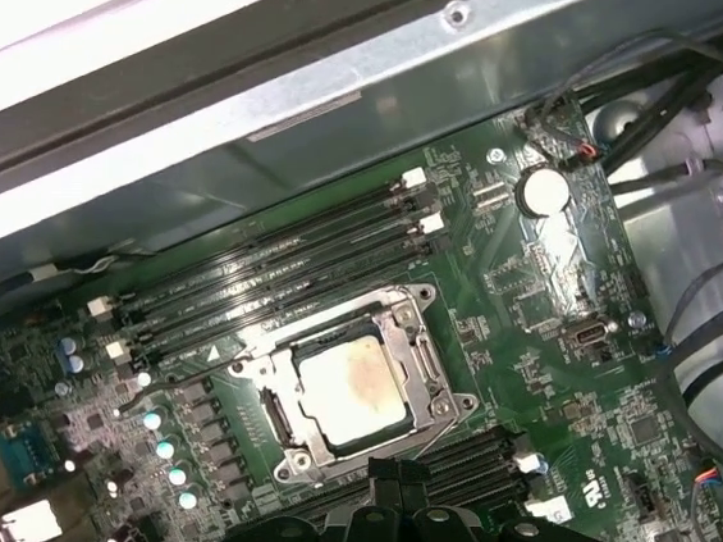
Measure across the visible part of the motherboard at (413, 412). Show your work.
True span ≈ 29.1 cm
Opposite edges: (92, 521), (656, 331)
Span in pixels = sqrt((656 - 92)^2 + (521 - 331)^2) = 595 px
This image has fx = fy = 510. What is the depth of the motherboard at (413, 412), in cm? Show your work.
Distance from the camera = focal length * true span / span in pixels = 510 * 29.1 / 595 = 24.9 cm
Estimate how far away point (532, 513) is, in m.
0.25
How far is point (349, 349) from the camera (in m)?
0.23
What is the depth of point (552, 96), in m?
0.21
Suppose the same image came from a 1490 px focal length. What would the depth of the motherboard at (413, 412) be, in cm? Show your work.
Distance from the camera = focal length * true span / span in pixels = 1490 * 29.1 / 595 = 72.9 cm
